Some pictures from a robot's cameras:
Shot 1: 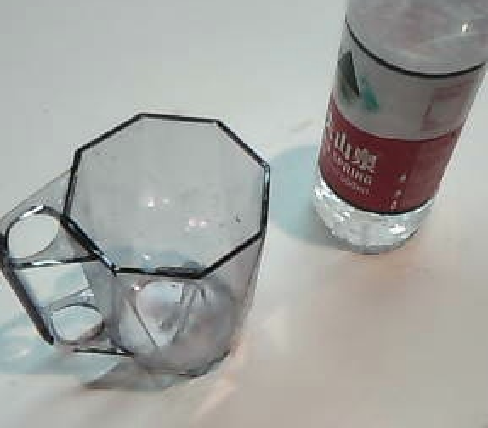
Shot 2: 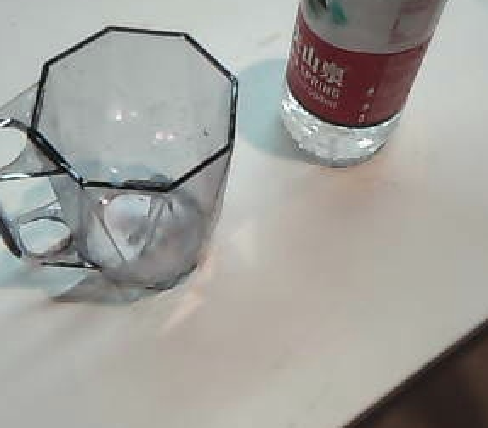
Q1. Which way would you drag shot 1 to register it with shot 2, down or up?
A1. up

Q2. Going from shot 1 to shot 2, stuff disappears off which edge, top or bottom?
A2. top

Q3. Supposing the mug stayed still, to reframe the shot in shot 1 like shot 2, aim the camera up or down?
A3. down

